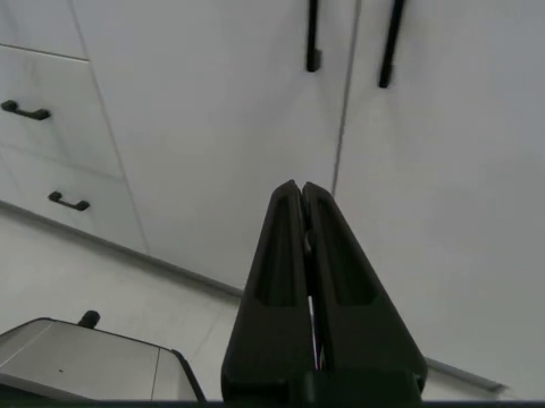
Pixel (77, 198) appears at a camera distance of 80.5 centimetres.
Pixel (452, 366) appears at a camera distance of 67.4 centimetres.
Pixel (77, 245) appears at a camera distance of 98.3 centimetres.
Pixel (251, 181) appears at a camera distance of 57.2 centimetres.
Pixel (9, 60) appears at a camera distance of 62.1 centimetres.
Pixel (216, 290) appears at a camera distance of 86.9 centimetres.
